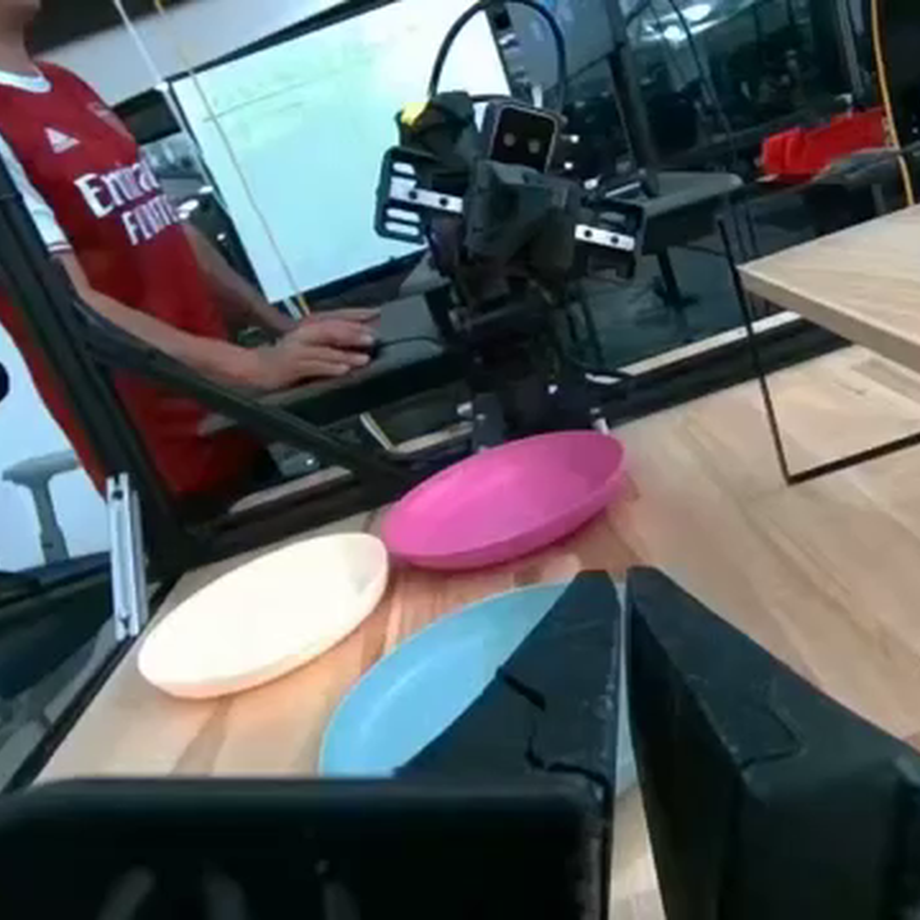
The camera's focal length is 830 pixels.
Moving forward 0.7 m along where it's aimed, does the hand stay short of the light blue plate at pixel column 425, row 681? No.
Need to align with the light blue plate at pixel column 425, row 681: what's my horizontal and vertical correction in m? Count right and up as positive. -0.075, -0.218
